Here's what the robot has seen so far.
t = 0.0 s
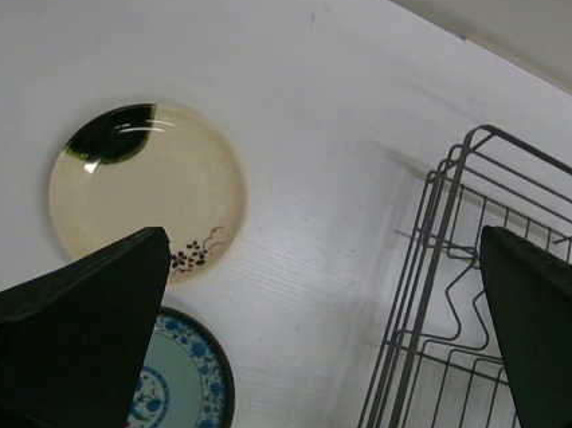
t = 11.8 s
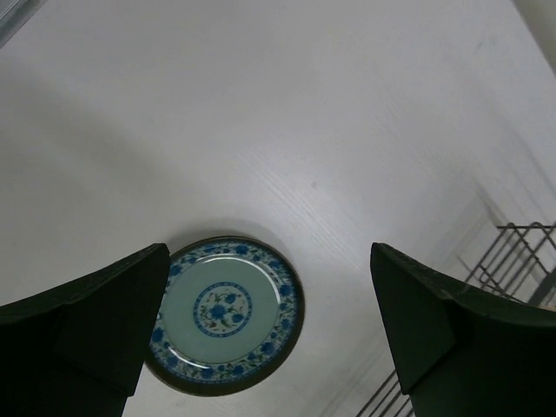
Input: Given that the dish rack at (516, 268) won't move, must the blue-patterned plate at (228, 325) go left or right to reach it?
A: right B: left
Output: A
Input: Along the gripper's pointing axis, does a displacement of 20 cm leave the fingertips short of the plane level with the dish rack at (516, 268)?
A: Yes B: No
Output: B
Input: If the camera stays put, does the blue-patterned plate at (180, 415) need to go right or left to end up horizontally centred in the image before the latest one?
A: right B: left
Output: A
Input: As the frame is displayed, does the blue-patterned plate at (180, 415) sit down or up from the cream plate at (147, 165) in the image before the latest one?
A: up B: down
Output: B
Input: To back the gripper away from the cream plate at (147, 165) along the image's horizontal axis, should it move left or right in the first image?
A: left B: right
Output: B
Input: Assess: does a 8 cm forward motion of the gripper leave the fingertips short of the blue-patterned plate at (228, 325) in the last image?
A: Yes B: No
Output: B
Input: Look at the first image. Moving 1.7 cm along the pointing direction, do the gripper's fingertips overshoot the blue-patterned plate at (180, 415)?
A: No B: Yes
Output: A
